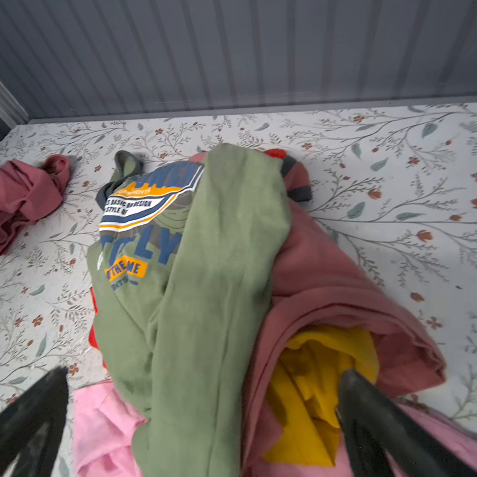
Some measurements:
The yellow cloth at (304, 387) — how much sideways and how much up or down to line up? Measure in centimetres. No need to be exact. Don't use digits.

right by nine centimetres, down by twelve centimetres

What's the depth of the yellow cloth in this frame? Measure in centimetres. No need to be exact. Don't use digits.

twenty-three centimetres

